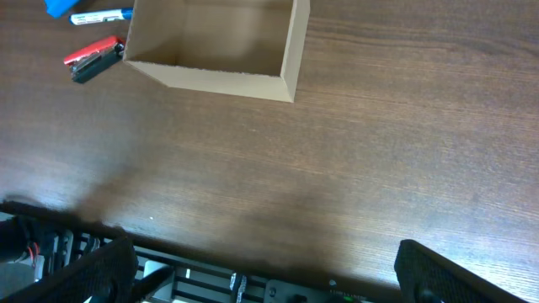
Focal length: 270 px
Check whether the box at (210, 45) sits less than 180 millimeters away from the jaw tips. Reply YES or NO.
NO
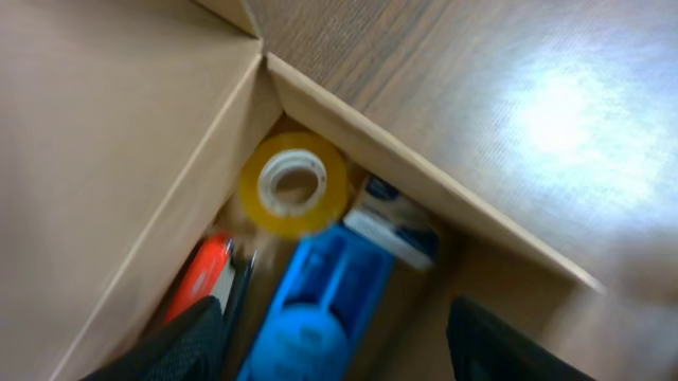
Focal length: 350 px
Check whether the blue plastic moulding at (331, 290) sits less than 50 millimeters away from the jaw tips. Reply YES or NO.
NO
